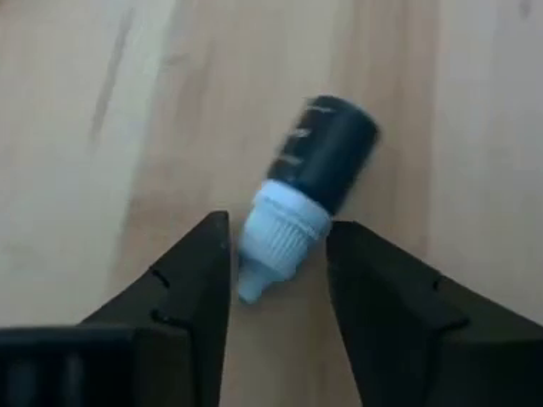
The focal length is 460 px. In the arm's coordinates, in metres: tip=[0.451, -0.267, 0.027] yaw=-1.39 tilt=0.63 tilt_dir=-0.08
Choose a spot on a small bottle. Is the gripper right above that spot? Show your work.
Small bottle: at (316, 166)
Going straight down, the gripper lands at: (285, 235)
Gap right in the picture ≈ 0.002 m
Gap up in the picture ≈ 0.013 m
Picture right, in the arm's axes = (cos(yaw), sin(yaw)) = (cos(-1.39), sin(-1.39)) = (0.180, -0.984)
Picture up, in the arm's axes = (-sin(yaw), cos(yaw)) = (0.984, 0.180)
Move = gap right × picture right + gap up × picture up = 0.002 × (0.180, -0.984) + 0.013 × (0.984, 0.180) = (0.013, 0.000) m
Target = tip + move = (0.451, -0.267) + (0.013, 0.000) = (0.464, -0.267) m
Length of the move = √(0.013² + 0.000²) = 0.013 m
Lined up (within 0.02 m)? 0.013 < 0.02, so yes
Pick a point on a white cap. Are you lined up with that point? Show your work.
White cap: at (287, 223)
Going straight down, the gripper lands at: (285, 235)
Gap right in the picture ≈ -0.003 m
Gap up in the picture ≈ 0.001 m
Picture right, in the arm's axes = (cos(yaw), sin(yaw)) = (cos(-1.39), sin(-1.39)) = (0.180, -0.984)
Picture up, in the arm's axes = (-sin(yaw), cos(yaw)) = (0.984, 0.180)
Move = gap right × picture right + gap up × picture up = -0.003 × (0.180, -0.984) + 0.001 × (0.984, 0.180) = (0.000, 0.003) m
Target = tip + move = (0.451, -0.267) + (0.000, 0.003) = (0.451, -0.264) m
Length of the move = √(0.000² + 0.003²) = 0.003 m
Lined up (within 0.02 m)? 0.003 < 0.02, so yes
